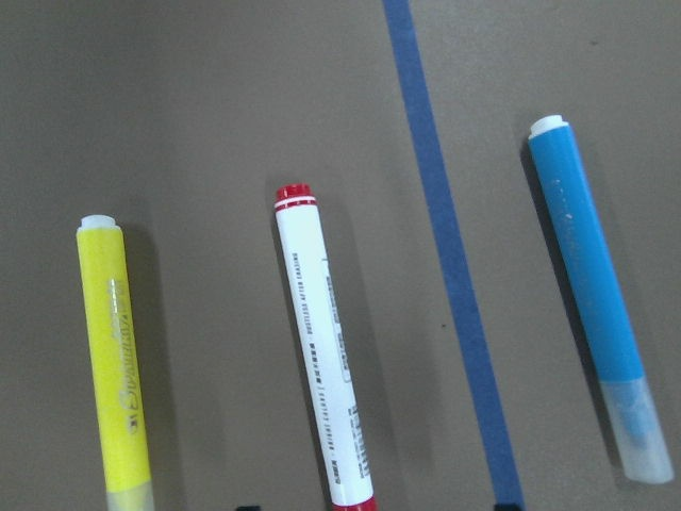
> Seen in the photo, is the blue marker at pixel (640, 439) positioned left or right of the yellow marker at pixel (100, 236)?
(1) left
(2) right
2
> Is the blue marker at pixel (640, 439) located up or down from the yellow marker at pixel (100, 236), as seen in the picture?
(1) down
(2) up
1
